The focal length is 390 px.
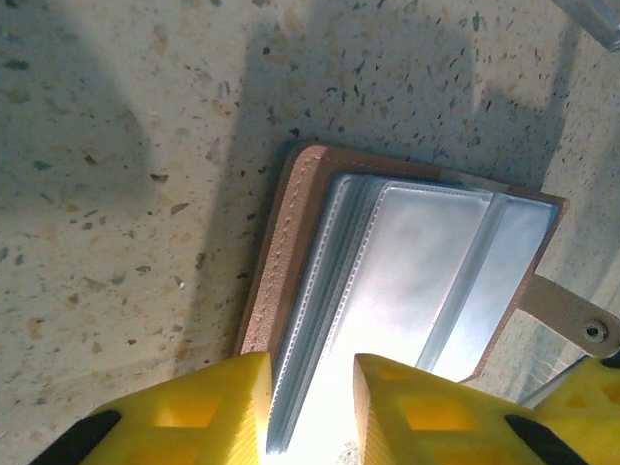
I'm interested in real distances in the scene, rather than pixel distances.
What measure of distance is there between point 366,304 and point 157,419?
6.3 cm

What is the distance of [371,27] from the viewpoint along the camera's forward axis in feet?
0.286

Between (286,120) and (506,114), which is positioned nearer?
(286,120)

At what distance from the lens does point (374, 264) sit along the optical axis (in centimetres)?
10.6

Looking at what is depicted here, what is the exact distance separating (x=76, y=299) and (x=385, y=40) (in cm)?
8.7

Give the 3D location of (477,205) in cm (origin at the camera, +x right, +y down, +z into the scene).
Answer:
(5.3, -0.9, 12.3)

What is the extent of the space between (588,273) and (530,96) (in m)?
0.240

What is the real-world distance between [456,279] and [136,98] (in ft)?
0.391

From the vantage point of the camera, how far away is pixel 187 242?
0.083m

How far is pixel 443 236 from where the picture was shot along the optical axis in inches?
4.74

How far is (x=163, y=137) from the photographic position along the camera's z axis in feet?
0.232

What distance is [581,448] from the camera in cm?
9.9

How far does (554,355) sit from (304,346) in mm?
368

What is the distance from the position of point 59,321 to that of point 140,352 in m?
0.020

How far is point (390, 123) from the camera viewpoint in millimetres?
104

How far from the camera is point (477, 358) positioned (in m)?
0.198

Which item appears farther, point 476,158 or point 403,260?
point 476,158

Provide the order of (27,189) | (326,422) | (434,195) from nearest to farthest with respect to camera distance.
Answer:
(27,189)
(434,195)
(326,422)

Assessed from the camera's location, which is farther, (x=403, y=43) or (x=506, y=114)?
(x=506, y=114)

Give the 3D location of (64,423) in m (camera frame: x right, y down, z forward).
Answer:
(-0.054, 0.042, 0.084)

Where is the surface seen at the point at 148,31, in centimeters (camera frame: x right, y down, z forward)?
(-2.6, -3.2, 6.2)

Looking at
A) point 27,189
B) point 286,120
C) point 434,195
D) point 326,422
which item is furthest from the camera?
point 326,422

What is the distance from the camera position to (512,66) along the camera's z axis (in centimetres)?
12.6
